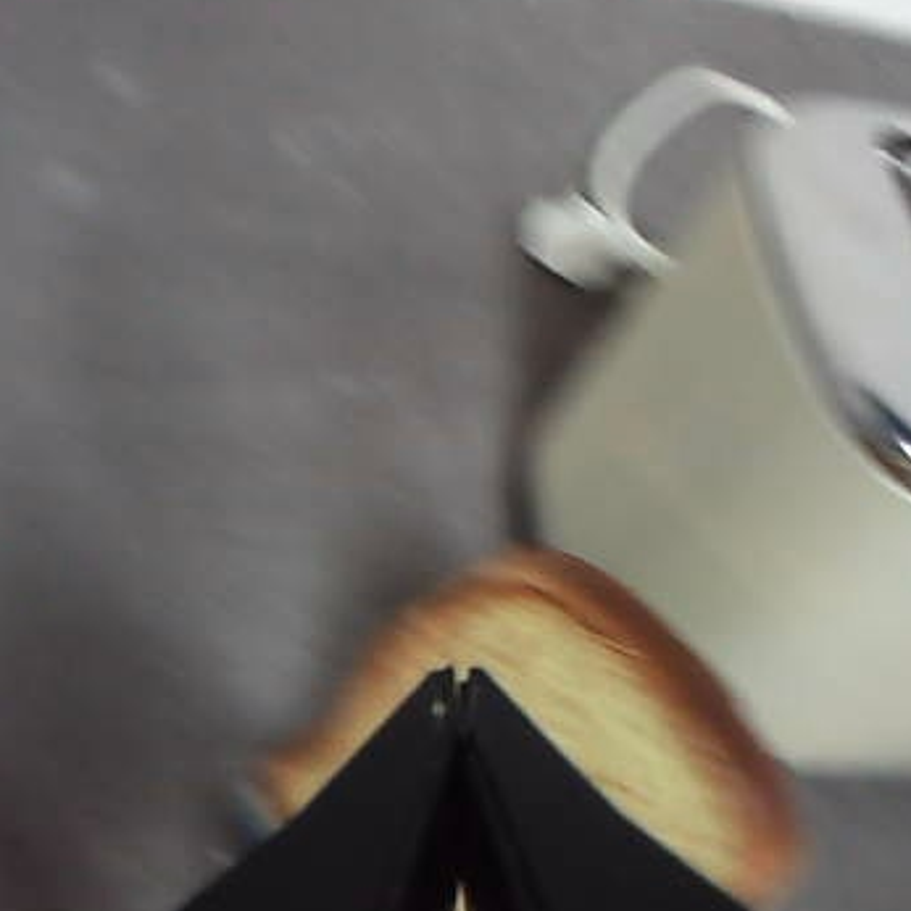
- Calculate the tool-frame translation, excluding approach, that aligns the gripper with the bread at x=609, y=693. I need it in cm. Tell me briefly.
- Shift 3.4 centimetres to the right and 6.9 centimetres down.
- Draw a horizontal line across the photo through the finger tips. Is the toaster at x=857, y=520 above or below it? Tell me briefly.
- In the photo, the toaster at x=857, y=520 is above the finger tips.
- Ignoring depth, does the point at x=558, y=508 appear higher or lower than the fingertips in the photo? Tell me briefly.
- In the photo, the point at x=558, y=508 appears higher than the fingertips.
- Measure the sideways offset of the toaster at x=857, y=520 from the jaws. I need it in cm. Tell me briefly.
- About 9.7 centimetres to the right.
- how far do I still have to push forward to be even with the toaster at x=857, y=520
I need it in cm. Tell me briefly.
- Around 15.1 centimetres to go.
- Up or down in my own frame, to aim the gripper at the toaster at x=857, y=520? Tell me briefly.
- The gripper should go down.
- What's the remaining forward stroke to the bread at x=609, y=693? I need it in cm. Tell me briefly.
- Around 11.6 centimetres to go.
